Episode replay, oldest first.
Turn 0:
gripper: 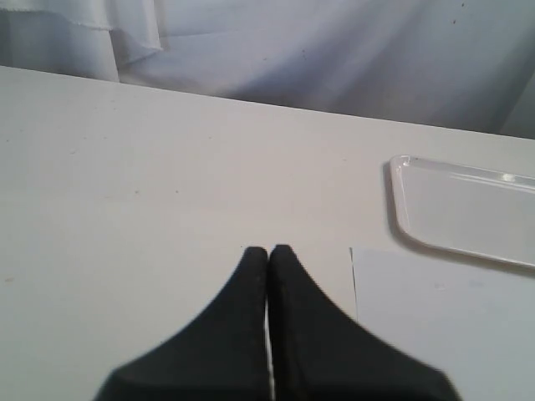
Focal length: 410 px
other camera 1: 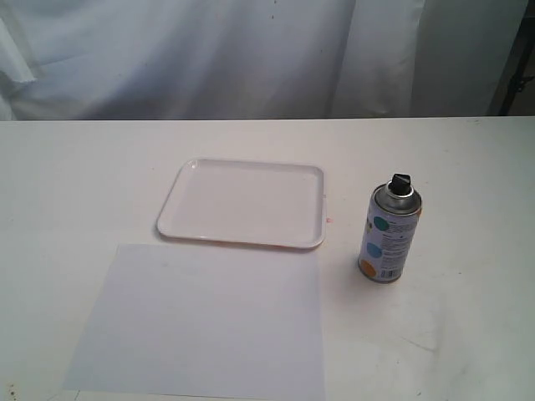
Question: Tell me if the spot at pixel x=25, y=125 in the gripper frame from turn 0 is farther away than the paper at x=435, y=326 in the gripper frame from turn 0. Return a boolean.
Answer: true

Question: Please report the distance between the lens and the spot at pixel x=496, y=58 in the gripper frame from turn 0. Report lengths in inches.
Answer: 34.6 in

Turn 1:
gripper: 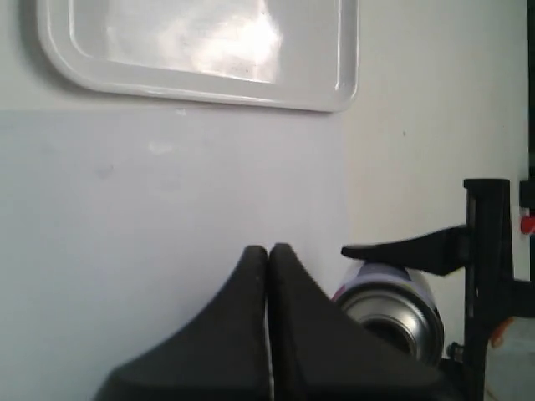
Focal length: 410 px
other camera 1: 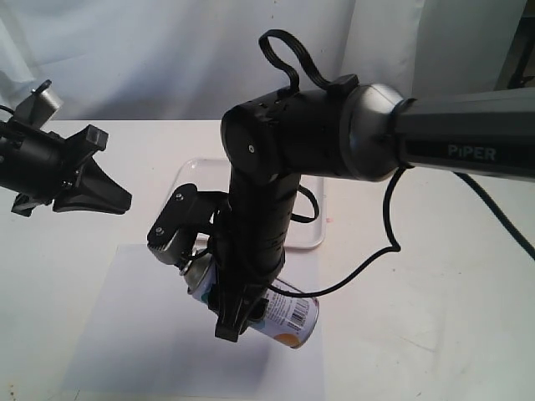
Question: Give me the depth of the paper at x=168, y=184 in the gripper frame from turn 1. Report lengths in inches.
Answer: 11.0 in

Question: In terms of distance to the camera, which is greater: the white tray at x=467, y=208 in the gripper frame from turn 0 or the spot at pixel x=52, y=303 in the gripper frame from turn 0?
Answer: the white tray at x=467, y=208 in the gripper frame from turn 0

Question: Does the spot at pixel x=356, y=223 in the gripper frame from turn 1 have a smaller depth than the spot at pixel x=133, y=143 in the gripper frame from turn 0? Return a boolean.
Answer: true

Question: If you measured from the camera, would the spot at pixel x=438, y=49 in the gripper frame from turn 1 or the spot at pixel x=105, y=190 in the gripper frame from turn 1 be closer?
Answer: the spot at pixel x=105, y=190 in the gripper frame from turn 1

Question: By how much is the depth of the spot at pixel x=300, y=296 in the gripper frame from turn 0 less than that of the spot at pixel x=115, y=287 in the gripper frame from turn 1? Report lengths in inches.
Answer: 6.7 in

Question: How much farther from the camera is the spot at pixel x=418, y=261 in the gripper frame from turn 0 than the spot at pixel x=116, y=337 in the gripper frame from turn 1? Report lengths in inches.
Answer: 6.3 in

